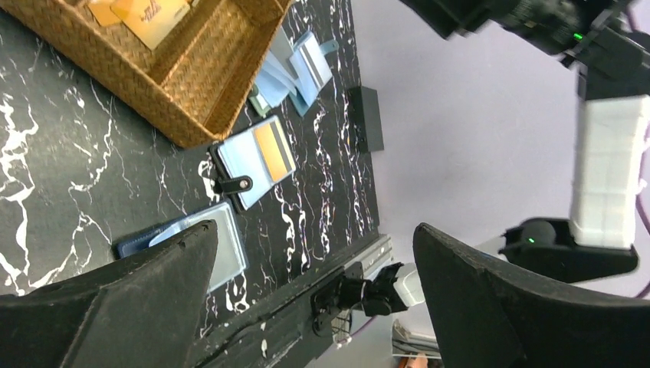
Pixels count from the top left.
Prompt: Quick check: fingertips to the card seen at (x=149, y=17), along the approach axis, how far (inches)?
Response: Looks like 11.8 in.

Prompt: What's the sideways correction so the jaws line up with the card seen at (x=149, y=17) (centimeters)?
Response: About 18.8 cm to the left, I think.

